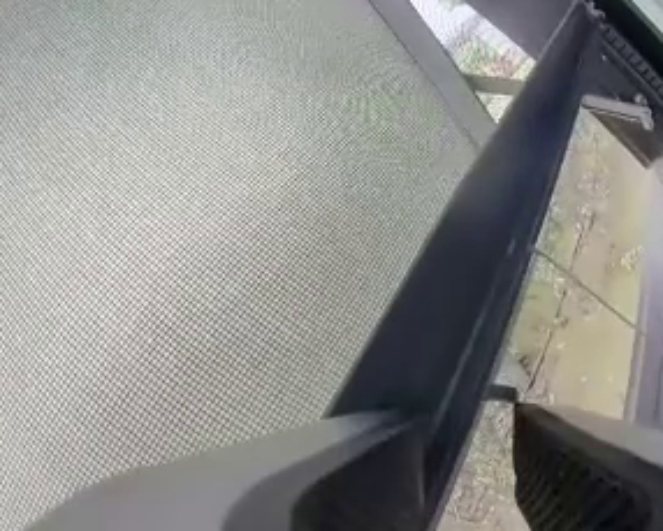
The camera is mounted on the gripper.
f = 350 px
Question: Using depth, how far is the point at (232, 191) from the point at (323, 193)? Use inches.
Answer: 3.9

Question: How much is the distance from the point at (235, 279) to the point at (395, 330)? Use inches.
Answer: 10.4

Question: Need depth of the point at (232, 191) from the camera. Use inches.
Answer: 14.1

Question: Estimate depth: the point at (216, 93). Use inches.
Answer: 14.1

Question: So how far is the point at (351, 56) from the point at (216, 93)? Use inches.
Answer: 7.7

